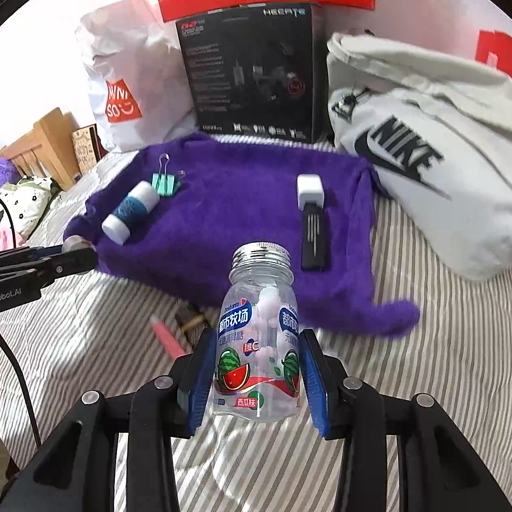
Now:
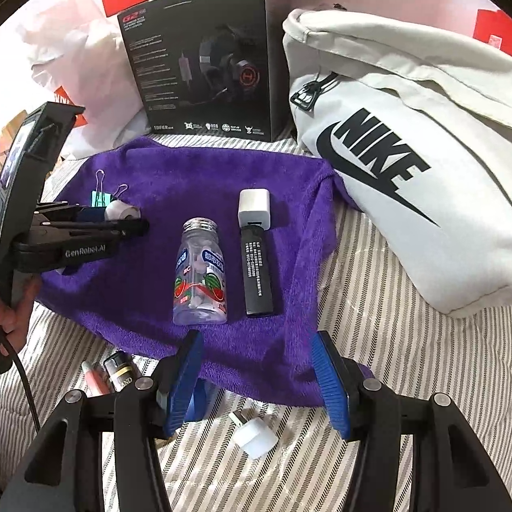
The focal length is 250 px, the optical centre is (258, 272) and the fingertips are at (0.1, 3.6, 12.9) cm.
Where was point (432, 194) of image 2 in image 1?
[447, 178]
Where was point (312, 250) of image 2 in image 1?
[357, 223]
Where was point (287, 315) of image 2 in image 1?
[345, 265]
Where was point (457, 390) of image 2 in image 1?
[481, 341]
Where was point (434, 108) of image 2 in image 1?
[445, 114]
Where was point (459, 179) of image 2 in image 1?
[466, 166]
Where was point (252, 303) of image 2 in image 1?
[308, 263]
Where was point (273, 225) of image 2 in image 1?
[325, 204]
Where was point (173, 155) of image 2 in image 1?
[230, 148]
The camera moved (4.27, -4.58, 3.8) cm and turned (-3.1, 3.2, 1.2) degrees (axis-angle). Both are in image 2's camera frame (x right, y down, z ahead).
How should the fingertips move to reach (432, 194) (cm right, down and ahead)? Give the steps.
Same point in image 1: (447, 178)
Lens distortion: too large to triangulate
Estimated depth ≈ 13.0 cm
Right of the camera ≈ 11.6 cm
Down from the camera ≈ -5.2 cm
From the fingertips = (right, down, depth) − fingertips = (11.6, -5.2, 13.0) − (0.1, 3.6, 12.9) = (11.5, -8.8, 0.1) cm
Is that point where the fingertips would close? no
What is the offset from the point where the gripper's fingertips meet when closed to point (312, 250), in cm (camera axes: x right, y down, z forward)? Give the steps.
Same point in image 1: (357, 223)
Lens distortion: too large to triangulate
Estimated depth ≈ 17.1 cm
Right of the camera = (x − centre x) × depth ÷ focal length = (312 − 258) × 17.1 ÷ 250 = 3.7 cm
Down from the camera = (y − centre y) × depth ÷ focal length = (250 − 272) × 17.1 ÷ 250 = -1.5 cm
From the fingertips = (right, down, depth) − fingertips = (3.7, -1.5, 17.1) − (0.1, 3.6, 12.9) = (3.6, -5.1, 4.2) cm
Is that point where the fingertips would close? no
